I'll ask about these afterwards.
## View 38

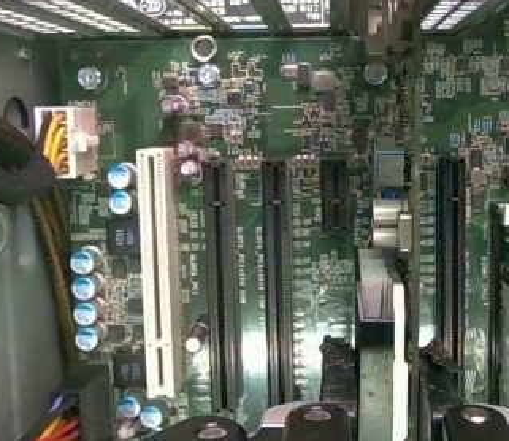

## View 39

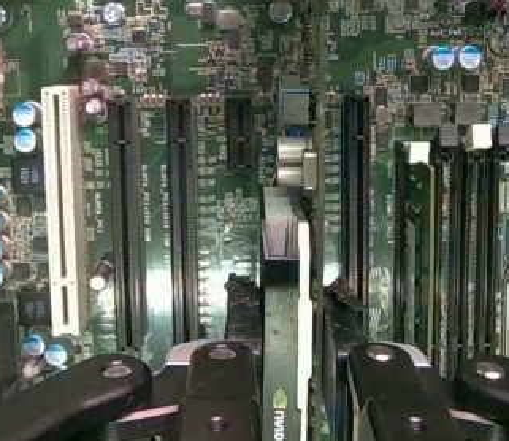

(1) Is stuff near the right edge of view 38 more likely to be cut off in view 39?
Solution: no
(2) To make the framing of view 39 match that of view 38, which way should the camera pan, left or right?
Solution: left
